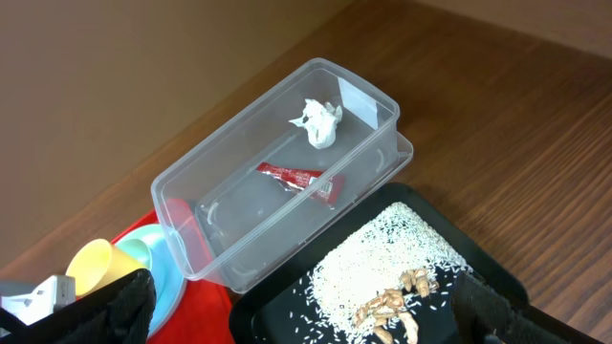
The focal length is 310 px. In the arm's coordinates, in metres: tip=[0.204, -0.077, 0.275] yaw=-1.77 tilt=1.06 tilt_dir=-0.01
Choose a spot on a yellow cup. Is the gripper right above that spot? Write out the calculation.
Yellow cup: pixel (100, 264)
Going straight down, the gripper lands: below the picture
Error right in the picture ≈ -0.346 m
Error up in the picture ≈ 0.102 m
Picture right, in the arm's axes = (cos(yaw), sin(yaw)) = (cos(-1.77), sin(-1.77)) = (-0.198, -0.980)
Picture up, in the arm's axes = (-sin(yaw), cos(yaw)) = (0.980, -0.198)
Move = error right × picture right + error up × picture up = -0.346 × (-0.198, -0.980) + 0.102 × (0.980, -0.198) = (0.168, 0.319) m
Goal = tip + move = (0.204, -0.077) + (0.168, 0.319) = (0.372, 0.242) m
Length of the move = √(0.168² + 0.319²) = 0.361 m
Lined up (within 0.02 m)? 0.361 ≥ 0.02, so no
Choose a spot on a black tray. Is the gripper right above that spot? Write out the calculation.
Black tray: pixel (262, 324)
Going straight down, the gripper lands: below the picture
Error right in the picture ≈ -0.150 m
Error up in the picture ≈ 0.035 m
Picture right, in the arm's axes = (cos(yaw), sin(yaw)) = (cos(-1.77), sin(-1.77)) = (-0.198, -0.980)
Picture up, in the arm's axes = (-sin(yaw), cos(yaw)) = (0.980, -0.198)
Move = error right × picture right + error up × picture up = -0.150 × (-0.198, -0.980) + 0.035 × (0.980, -0.198) = (0.064, 0.140) m
Goal = tip + move = (0.204, -0.077) + (0.064, 0.140) = (0.268, 0.063) m
Length of the move = √(0.064² + 0.140²) = 0.154 m
Lined up (within 0.02 m)? 0.154 ≥ 0.02, so no
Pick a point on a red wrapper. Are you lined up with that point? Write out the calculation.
Red wrapper: pixel (294, 178)
Going straight down, the gripper lands: below the picture
Error right in the picture ≈ -0.105 m
Error up in the picture ≈ 0.227 m
Picture right, in the arm's axes = (cos(yaw), sin(yaw)) = (cos(-1.77), sin(-1.77)) = (-0.198, -0.980)
Picture up, in the arm's axes = (-sin(yaw), cos(yaw)) = (0.980, -0.198)
Move = error right × picture right + error up × picture up = -0.105 × (-0.198, -0.980) + 0.227 × (0.980, -0.198) = (0.243, 0.058) m
Goal = tip + move = (0.204, -0.077) + (0.243, 0.058) = (0.447, -0.019) m
Length of the move = √(0.243² + 0.058²) = 0.250 m
Lined up (within 0.02 m)? 0.250 ≥ 0.02, so no
